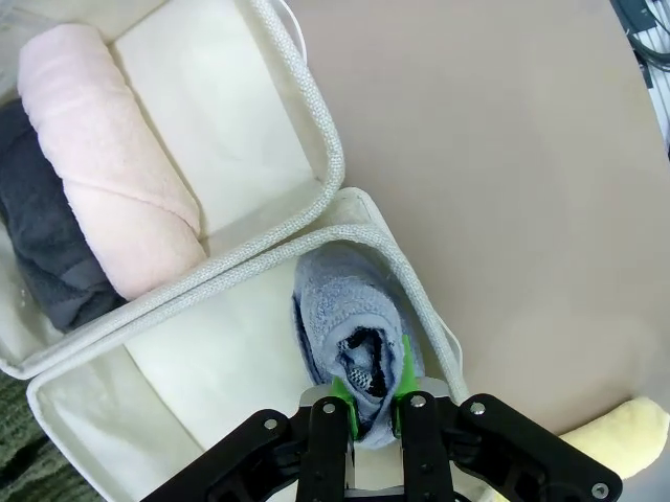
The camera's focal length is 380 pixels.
The vector from the surface at <586, 29> to the surface at <605, 475> has a length of 42.5 cm.
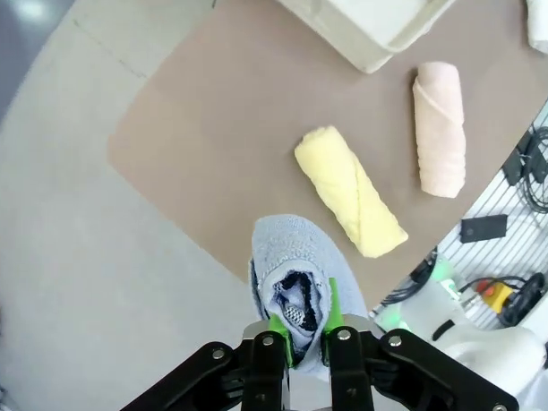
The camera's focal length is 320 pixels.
The vector from the surface at <123, 154> to the surface at <476, 12> has a length of 81.3 cm.
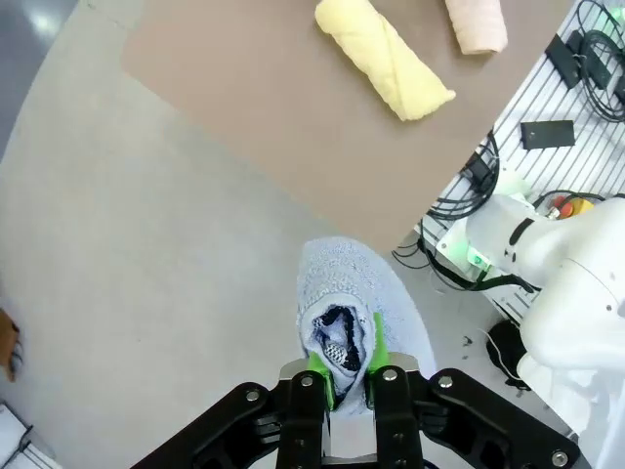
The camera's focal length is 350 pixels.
The vector from the surface at <68, 77> to the surface at <279, 330> has a length of 160.6 cm.
